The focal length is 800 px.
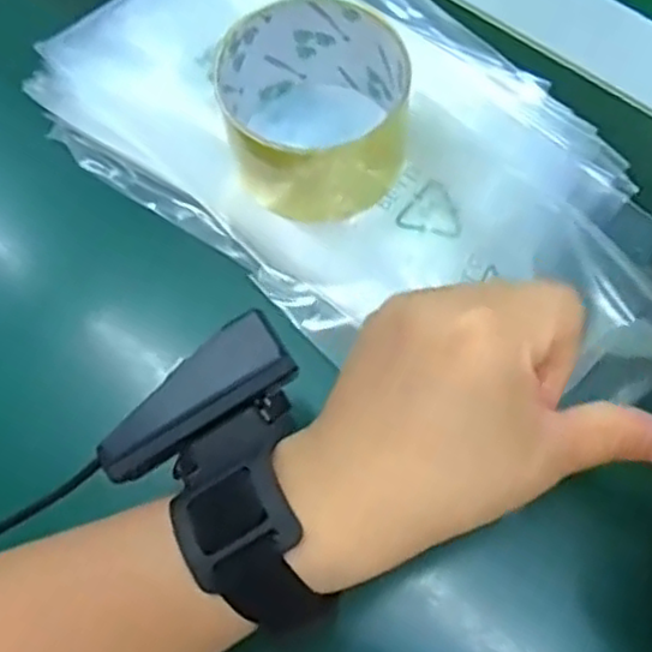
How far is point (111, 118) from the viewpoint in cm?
39.3

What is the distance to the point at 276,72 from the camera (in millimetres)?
381

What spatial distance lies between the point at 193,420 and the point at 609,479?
0.199 meters

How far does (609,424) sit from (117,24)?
0.318 meters

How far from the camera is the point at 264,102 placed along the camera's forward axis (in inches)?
15.41

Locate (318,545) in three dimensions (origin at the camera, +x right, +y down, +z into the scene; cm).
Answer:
(-0.2, 6.4, 23.7)

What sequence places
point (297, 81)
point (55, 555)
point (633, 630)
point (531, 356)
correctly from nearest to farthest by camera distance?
point (531, 356)
point (55, 555)
point (633, 630)
point (297, 81)

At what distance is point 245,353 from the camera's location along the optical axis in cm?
27.3

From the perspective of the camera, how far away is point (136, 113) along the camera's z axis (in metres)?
0.395

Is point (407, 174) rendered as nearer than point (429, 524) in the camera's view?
No

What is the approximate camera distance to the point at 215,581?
23.9cm

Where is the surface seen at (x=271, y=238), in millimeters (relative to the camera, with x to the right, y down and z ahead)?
(-24, -40, 362)

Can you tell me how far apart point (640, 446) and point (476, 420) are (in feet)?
0.211

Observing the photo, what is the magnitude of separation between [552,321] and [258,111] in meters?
0.217

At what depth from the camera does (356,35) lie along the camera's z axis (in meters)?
0.360

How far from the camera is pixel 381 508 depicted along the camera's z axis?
9.26 inches

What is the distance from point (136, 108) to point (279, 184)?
0.308 ft

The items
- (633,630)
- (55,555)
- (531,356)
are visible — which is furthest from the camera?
(633,630)

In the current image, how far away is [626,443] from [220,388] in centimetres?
13.3

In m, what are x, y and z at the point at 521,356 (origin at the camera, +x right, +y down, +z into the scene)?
(0.055, 0.008, 0.225)

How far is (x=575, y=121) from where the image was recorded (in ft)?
1.269

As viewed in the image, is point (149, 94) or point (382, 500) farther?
point (149, 94)

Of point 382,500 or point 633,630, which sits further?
point 633,630
